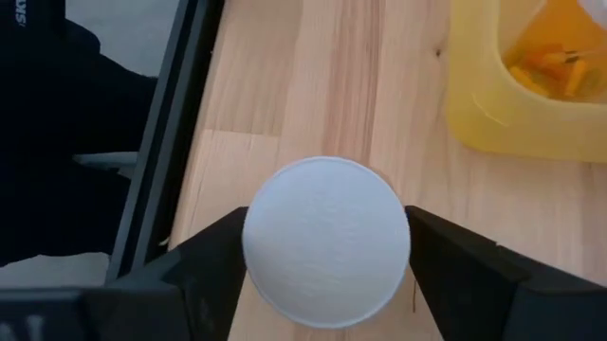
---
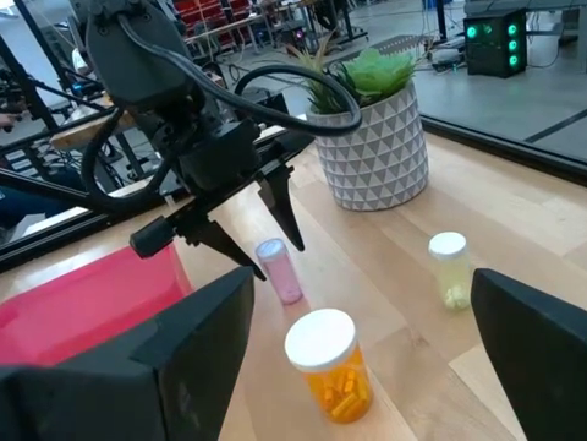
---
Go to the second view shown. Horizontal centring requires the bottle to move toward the left.
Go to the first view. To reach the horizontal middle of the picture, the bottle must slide left.
